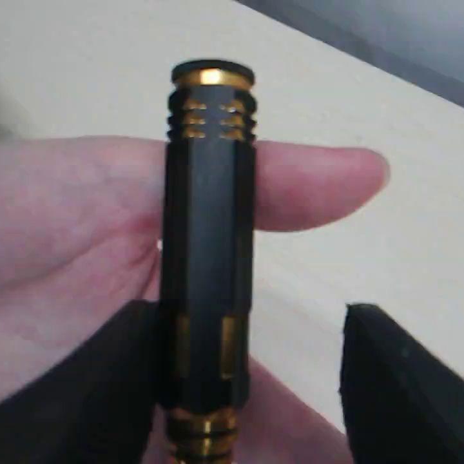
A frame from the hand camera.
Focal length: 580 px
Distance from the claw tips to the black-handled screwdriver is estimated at 1.7 inches.
